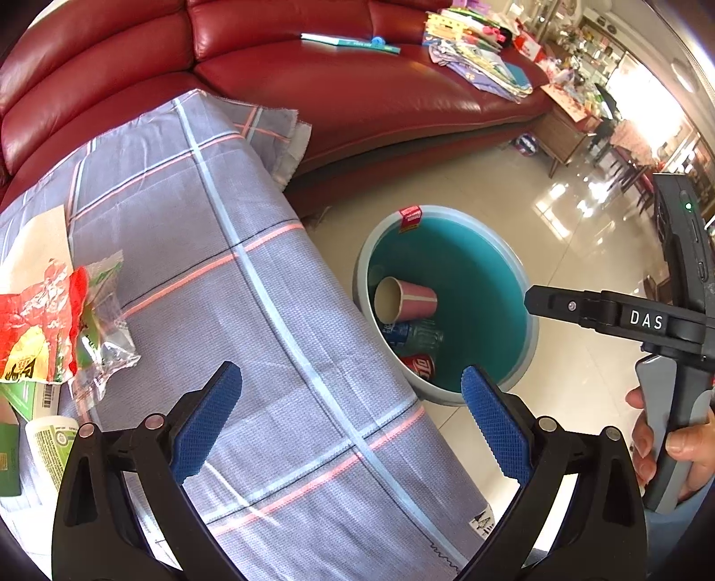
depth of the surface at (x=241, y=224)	20 cm
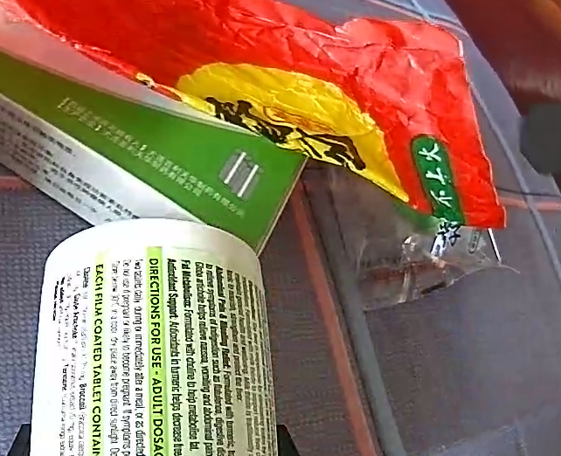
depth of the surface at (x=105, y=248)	10 cm
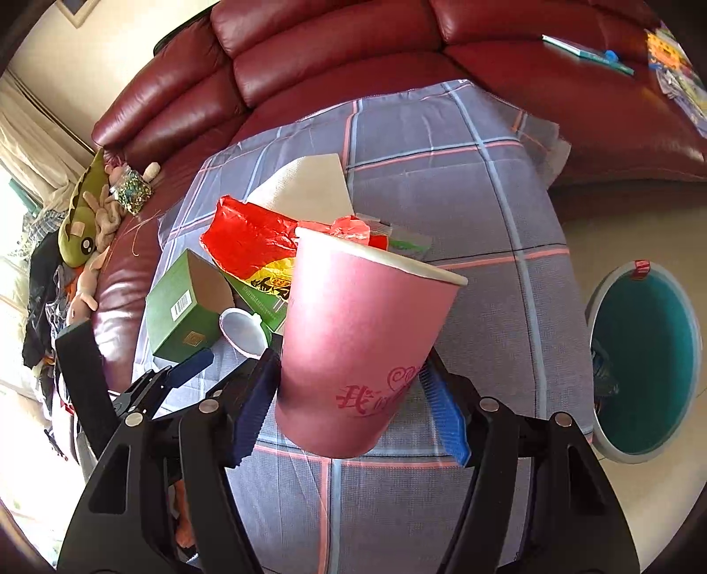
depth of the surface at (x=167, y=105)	74 cm
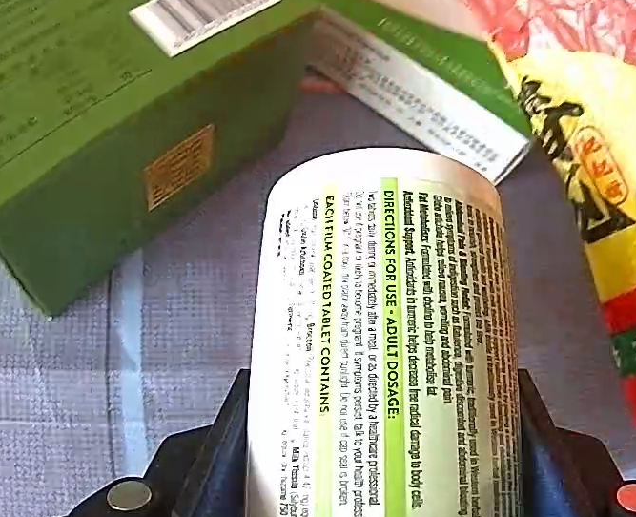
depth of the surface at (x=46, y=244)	12 cm
